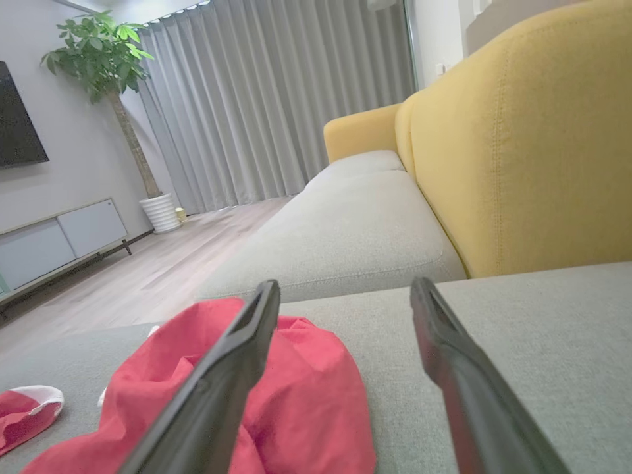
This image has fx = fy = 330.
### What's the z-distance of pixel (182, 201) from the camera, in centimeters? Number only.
422.0

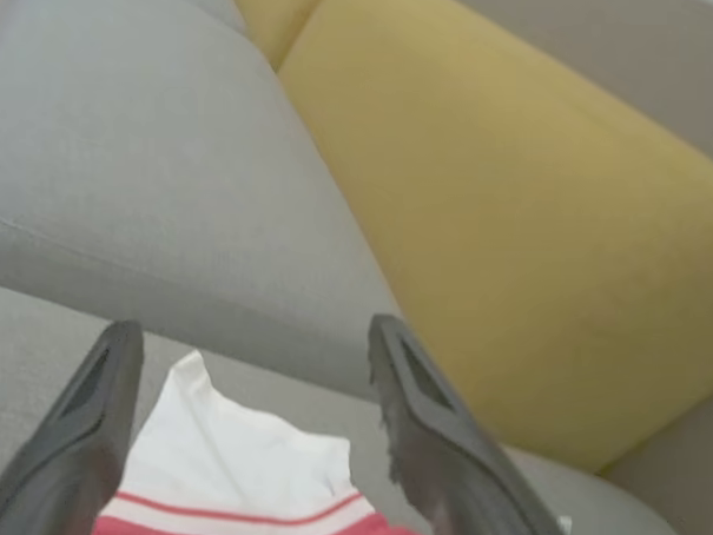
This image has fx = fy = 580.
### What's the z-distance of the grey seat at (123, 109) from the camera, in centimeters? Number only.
62.4

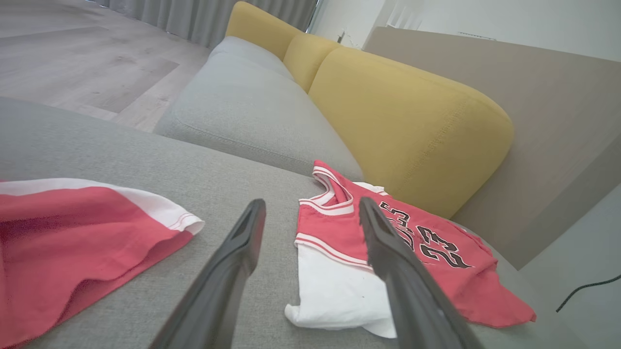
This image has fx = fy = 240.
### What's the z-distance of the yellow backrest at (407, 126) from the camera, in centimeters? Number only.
67.3

